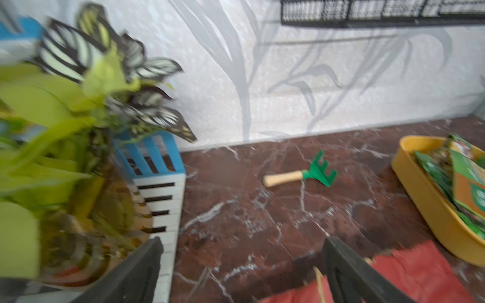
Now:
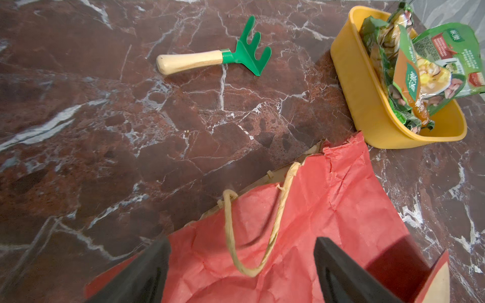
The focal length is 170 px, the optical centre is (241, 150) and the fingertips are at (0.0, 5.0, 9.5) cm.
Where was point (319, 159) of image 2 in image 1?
[391, 261]
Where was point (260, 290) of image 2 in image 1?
out of view
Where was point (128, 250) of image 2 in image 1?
out of view
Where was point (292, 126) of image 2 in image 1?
[363, 229]
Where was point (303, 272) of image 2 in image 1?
out of view
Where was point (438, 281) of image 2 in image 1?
out of view
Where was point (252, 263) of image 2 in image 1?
out of view
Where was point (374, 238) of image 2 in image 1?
out of view
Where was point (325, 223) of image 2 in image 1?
out of view
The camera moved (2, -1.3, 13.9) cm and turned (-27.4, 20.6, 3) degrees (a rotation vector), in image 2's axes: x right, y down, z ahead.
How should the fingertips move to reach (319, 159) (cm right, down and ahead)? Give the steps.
Match in image 1: (391, 261)
Lens distortion: small, but non-square pixels can throw off triangulation
Depth: about 18.8 cm
Right of the camera = (x - centre x) * depth / focal length = (319 - 241) * 18.8 / 170 = 8.6 cm
Down from the camera = (y - centre y) * depth / focal length = (159 - 150) * 18.8 / 170 = 1.0 cm
From the fingertips = (right, down, depth) - fingertips = (8.6, 1.0, 18.8) - (0.0, 5.0, 9.5) = (8.6, -4.0, 9.3) cm
Between the fingers? no
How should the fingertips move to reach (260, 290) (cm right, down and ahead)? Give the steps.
Match in image 1: out of view, so can't triangulate
Depth: about 15.8 cm
Right of the camera: about 1.8 cm
Down from the camera: about 12.2 cm
From the fingertips = (right, down, depth) - fingertips = (1.8, 12.2, 15.8) - (0.0, 5.0, 9.5) = (1.8, 7.2, 6.3) cm
Between the fingers? no
